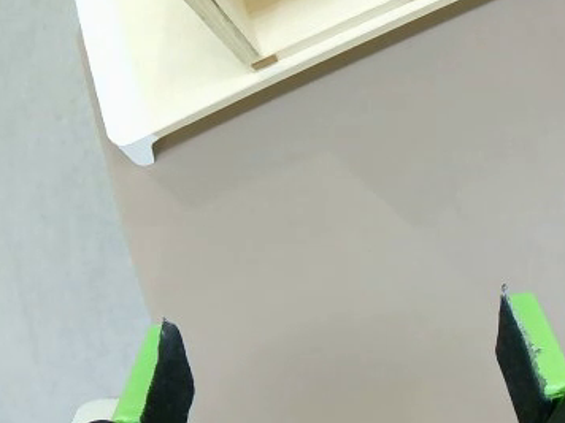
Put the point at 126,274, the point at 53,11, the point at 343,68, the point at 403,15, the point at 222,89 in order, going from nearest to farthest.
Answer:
the point at 403,15
the point at 222,89
the point at 343,68
the point at 126,274
the point at 53,11

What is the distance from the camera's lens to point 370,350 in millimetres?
451

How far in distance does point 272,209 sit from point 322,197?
0.145 feet

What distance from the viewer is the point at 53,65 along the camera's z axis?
1500mm

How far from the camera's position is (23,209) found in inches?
58.06

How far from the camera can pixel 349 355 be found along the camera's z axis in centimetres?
45.5

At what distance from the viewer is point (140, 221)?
20.19 inches

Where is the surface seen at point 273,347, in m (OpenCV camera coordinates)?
(-0.007, 0.114, 0.471)

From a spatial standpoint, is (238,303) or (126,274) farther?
(126,274)

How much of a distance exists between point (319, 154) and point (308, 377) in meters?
0.19

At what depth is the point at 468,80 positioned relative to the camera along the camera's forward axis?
0.45 m

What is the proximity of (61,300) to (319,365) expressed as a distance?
3.729 ft

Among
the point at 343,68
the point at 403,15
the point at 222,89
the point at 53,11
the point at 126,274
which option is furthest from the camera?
the point at 53,11

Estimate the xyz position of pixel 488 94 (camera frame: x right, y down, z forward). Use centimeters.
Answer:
(17.0, -9.5, 44.7)

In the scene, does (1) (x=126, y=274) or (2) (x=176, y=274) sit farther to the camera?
(1) (x=126, y=274)

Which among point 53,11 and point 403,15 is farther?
point 53,11

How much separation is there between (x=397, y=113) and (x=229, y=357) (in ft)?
0.82

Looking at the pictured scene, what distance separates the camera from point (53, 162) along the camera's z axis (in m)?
1.46

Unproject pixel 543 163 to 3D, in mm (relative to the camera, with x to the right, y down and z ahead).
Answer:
(211, -35, 431)

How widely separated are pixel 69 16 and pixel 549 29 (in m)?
1.42

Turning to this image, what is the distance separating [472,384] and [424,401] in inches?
1.59

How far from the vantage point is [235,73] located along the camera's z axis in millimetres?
447

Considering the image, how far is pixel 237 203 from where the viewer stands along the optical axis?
0.49m
